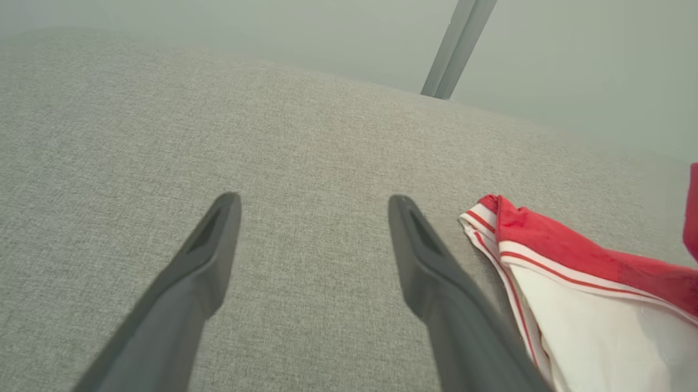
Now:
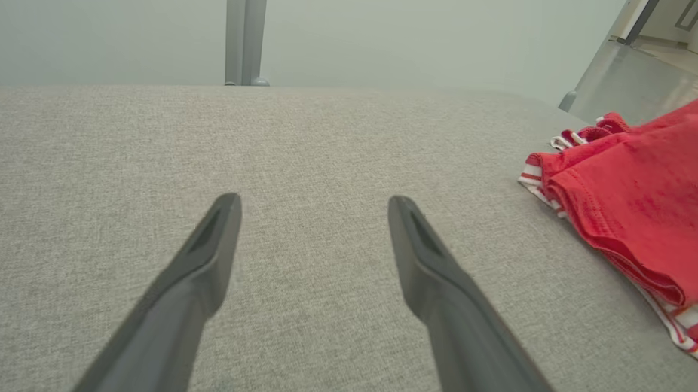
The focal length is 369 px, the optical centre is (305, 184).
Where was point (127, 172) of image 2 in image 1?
[405, 145]
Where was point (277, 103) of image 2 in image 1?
[500, 124]
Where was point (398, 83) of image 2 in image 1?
[586, 134]
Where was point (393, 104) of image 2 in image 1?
[602, 150]
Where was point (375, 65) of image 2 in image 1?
[567, 112]
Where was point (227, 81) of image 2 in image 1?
[421, 96]
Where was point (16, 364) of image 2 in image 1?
[368, 233]
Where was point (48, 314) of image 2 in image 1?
[379, 214]
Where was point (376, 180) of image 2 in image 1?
[591, 204]
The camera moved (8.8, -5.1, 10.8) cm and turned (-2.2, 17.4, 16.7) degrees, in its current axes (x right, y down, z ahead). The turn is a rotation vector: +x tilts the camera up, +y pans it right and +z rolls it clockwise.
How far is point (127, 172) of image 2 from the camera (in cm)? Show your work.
Match in image 1: (405, 145)
Lens distortion: small
Corrected for the turn = (405, 145) rotated by (2.2, -17.4, -16.7) degrees = (275, 122)
Parallax in x = 275 - 127 = 148 px
Pixels from centre = 275 - 305 = -30 px
Depth = (focal length * move right - pixels from centre * move ahead) / parallax = (369 * 8.8 - (-30) * 10.8) / 148 = (3247.2 - (-324)) / 148 = 3571.2 / 148 = 24.1 cm
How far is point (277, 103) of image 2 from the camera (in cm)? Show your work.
Match in image 1: (500, 124)
Lens distortion: small
Corrected for the turn = (500, 124) rotated by (2.2, -17.4, -16.7) degrees = (351, 82)
Parallax in x = 351 - 277 = 74 px
Pixels from centre = 351 - 305 = 46 px
Depth = (focal length * move right - pixels from centre * move ahead) / parallax = (369 * 8.8 - 46 * 10.8) / 74 = (3247.2 - 496.8) / 74 = 2750.4 / 74 = 37.2 cm
